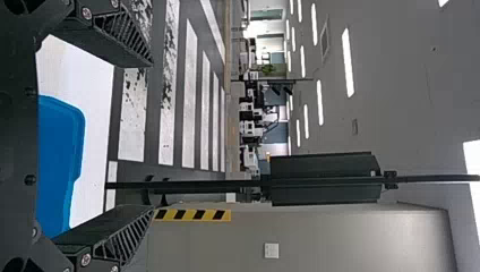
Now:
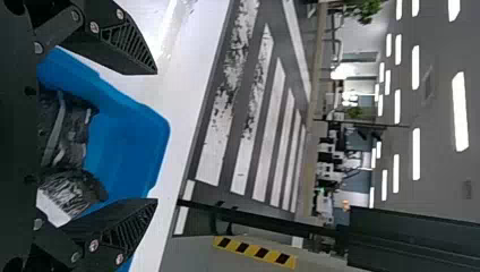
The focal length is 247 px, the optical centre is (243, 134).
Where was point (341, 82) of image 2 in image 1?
[253, 40]
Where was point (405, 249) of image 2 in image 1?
[313, 183]
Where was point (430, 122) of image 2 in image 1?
[328, 74]
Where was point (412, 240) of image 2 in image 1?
[318, 175]
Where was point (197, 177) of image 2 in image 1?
[119, 156]
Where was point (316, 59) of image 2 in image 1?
[226, 18]
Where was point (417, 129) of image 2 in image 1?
[318, 81]
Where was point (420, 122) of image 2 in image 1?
[320, 75]
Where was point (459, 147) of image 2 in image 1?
[349, 93]
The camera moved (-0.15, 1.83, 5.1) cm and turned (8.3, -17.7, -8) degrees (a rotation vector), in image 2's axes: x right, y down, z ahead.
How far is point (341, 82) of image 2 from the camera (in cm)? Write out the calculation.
Same point in image 1: (253, 40)
Lens distortion: small
Without the rotation = (253, 40) rotated by (-8.3, 17.7, 8) degrees = (342, 82)
Disparity in x = 342 - 341 = 1 px, too small to triangulate
Depth ~ 1014.5 cm
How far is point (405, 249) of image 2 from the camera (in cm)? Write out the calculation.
Same point in image 1: (313, 183)
Lens distortion: small
Without the rotation = (313, 183) rotated by (-8.3, 17.7, 8) degrees = (400, 250)
Disparity in x = 400 - 405 = -5 px, too small to triangulate
Depth ~ 125.2 cm
